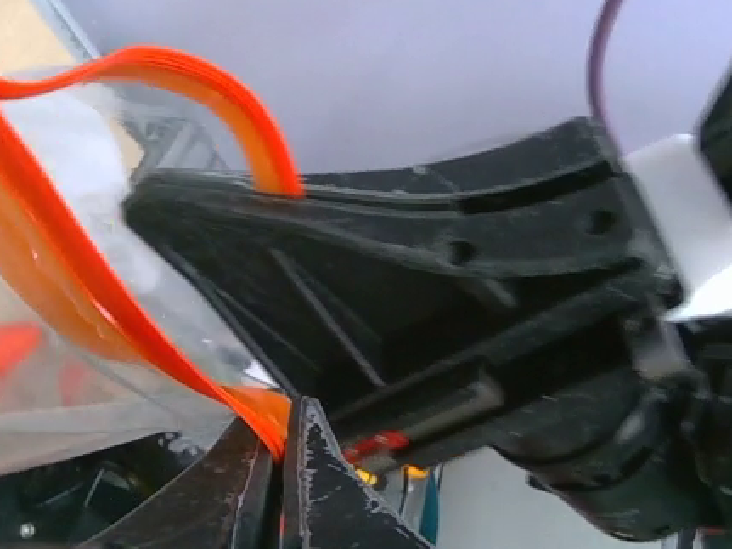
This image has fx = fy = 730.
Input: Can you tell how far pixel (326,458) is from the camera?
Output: 10.3 cm.
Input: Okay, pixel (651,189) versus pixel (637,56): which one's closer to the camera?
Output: Pixel (651,189).
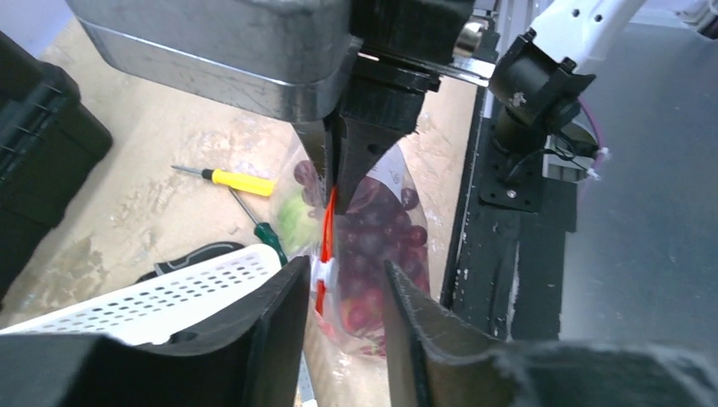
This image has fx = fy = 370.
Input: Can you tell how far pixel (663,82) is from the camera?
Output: 49.9 cm.
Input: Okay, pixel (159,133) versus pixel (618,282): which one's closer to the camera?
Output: Pixel (618,282).
